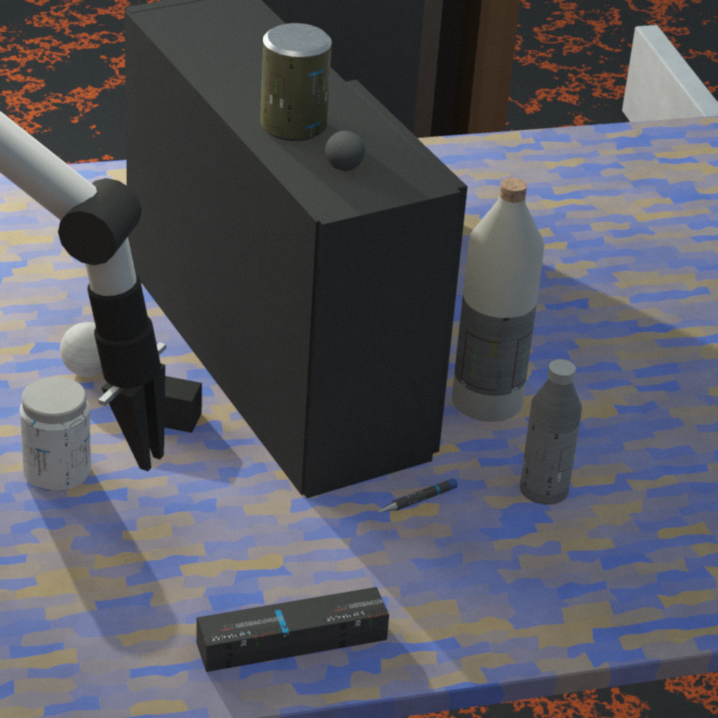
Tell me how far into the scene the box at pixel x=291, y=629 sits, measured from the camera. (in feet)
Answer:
7 feet.
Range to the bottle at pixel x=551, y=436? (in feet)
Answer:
7 feet.
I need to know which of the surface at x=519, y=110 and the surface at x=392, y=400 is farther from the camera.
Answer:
The surface at x=519, y=110.
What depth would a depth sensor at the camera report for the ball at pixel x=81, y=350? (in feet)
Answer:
8 feet.
